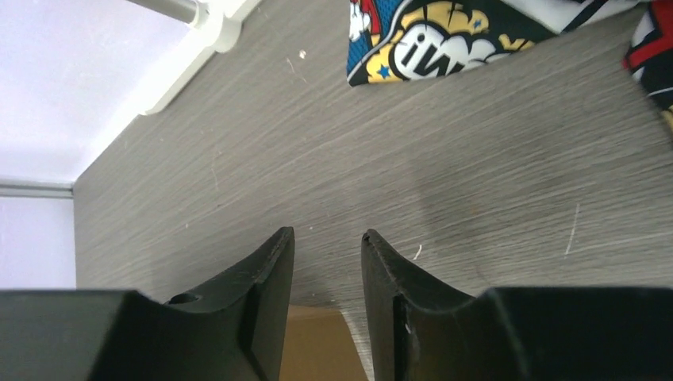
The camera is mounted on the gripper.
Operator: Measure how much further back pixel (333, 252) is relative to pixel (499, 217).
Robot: Close to 7.9 cm.
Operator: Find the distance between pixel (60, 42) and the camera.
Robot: It's roughly 41.4 cm from the lens.
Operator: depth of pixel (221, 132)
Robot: Close to 40.0 cm.
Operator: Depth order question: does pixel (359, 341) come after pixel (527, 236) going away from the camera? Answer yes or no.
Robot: yes
